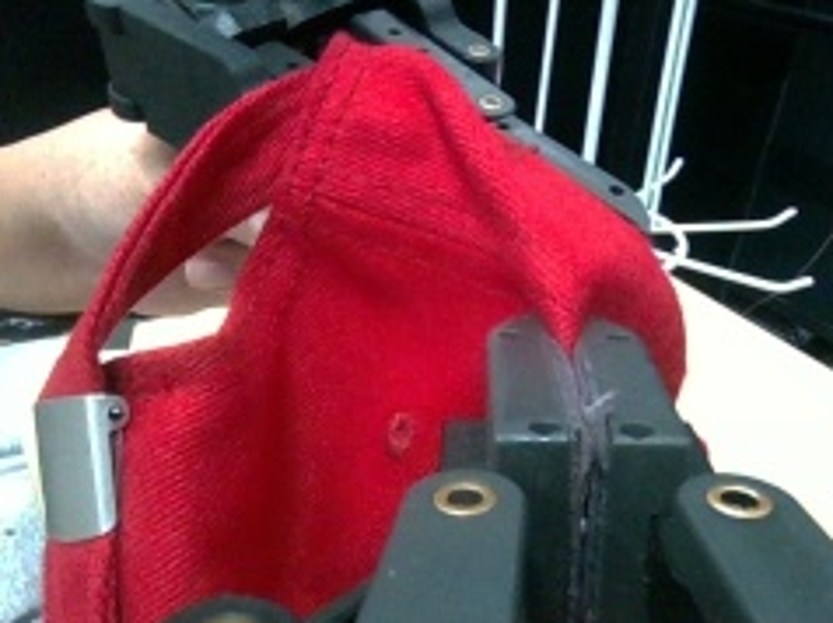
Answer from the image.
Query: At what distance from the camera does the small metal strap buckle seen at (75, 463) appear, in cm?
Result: Looks like 9.8 cm.
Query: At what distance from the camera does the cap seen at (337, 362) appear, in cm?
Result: Looks like 12.0 cm.
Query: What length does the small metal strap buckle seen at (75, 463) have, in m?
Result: I make the small metal strap buckle seen at (75, 463) about 0.019 m.
